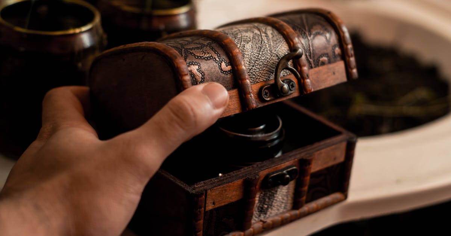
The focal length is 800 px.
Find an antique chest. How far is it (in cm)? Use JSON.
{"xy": [250, 130], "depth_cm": 45.1}
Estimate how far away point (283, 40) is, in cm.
43.7
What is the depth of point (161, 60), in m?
0.40
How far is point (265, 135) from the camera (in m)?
0.45
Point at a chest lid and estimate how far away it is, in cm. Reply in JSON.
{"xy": [227, 63], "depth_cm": 41.2}
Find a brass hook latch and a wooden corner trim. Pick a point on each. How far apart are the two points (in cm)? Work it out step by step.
Brass hook latch: at (278, 82), depth: about 42.2 cm
Wooden corner trim: at (232, 59), depth: about 41.2 cm
Offset in the image plane: about 2.7 cm
Depth offset = 42.2 - 41.2 = 1.0 cm
Total distance = sqrt(offset in the image plane^2 + depth offset^2) = sqrt(2.7^2 + 1.0^2) = 2.9 cm
